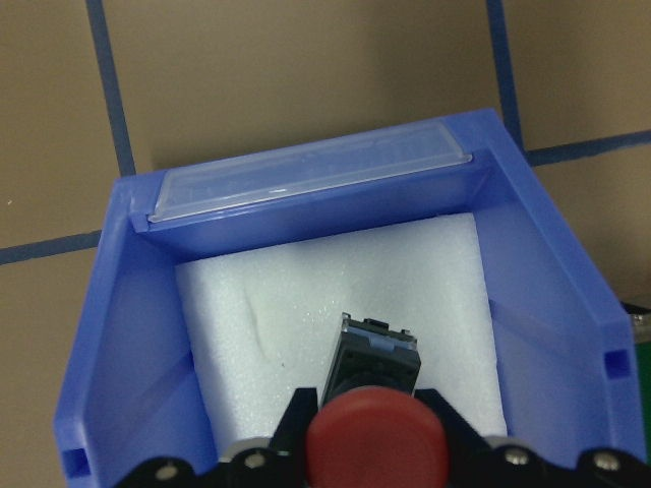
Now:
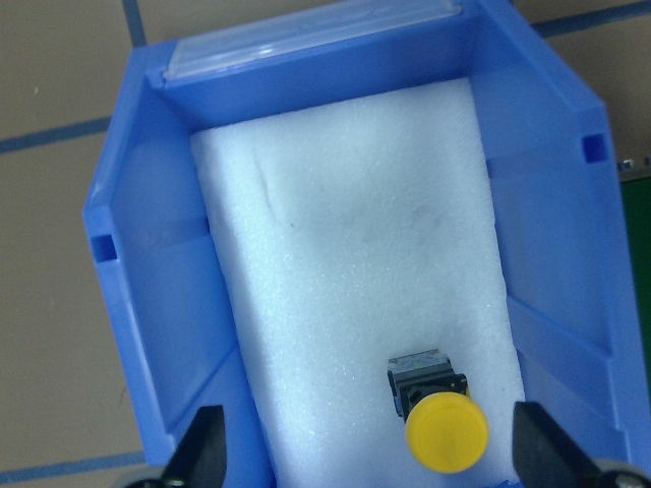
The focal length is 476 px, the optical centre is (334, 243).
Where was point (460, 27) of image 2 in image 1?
[466, 177]
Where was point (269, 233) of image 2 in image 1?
[257, 371]
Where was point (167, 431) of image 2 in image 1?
out of view
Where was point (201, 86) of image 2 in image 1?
[190, 229]
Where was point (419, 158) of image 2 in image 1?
[420, 295]
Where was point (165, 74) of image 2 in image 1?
[151, 217]
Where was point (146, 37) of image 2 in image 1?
[135, 160]
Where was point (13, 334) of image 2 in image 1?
out of view
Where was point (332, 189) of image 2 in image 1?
[327, 326]
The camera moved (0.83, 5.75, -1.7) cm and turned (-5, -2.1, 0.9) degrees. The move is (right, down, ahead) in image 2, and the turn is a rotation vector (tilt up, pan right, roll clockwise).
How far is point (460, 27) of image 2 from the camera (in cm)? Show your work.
Match in image 1: (466, 177)
Lens distortion: small
Without the rotation = (466, 177) rotated by (5, 2.1, -0.9) degrees = (486, 131)
Shift in y = 131 - 27 = 104 px
Pixels from centre = 131 - 243 = -112 px
Depth = (focal length * move down - pixels from centre * move ahead) / shift = (476 * 5.75 - (-112) * (-1.7)) / 104 = (2737 - 190.4) / 104 = 2546.6 / 104 = 24.5 cm
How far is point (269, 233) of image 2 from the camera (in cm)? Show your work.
Match in image 1: (257, 371)
Lens distortion: small
Without the rotation = (257, 371) rotated by (5, 2.1, -0.9) degrees = (278, 328)
Shift in y = 328 - 233 = 95 px
Pixels from centre = 328 - 243 = 85 px
Depth = (focal length * move down - pixels from centre * move ahead) / shift = (476 * 5.75 - 85 * (-1.7)) / 95 = (2737 - (-144.5)) / 95 = 2881.5 / 95 = 30.3 cm
